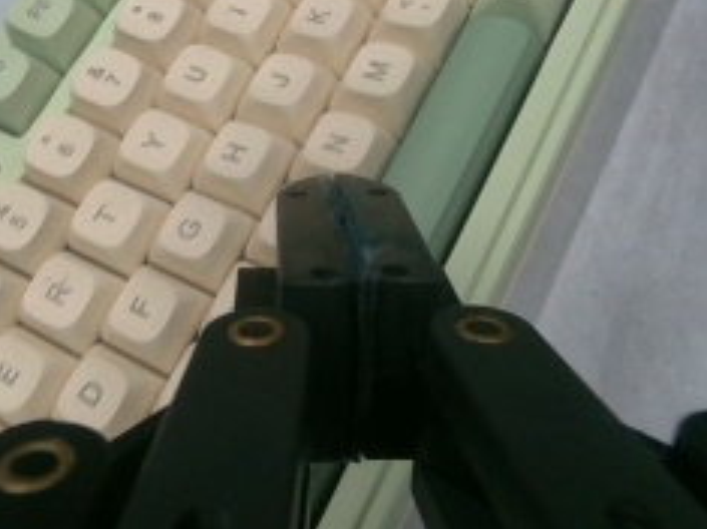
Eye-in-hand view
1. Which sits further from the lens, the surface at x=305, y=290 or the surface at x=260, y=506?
the surface at x=305, y=290
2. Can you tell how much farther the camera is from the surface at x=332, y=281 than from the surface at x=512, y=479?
1.2 inches
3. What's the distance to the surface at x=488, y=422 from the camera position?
2.6 inches
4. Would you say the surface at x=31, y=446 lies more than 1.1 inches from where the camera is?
yes
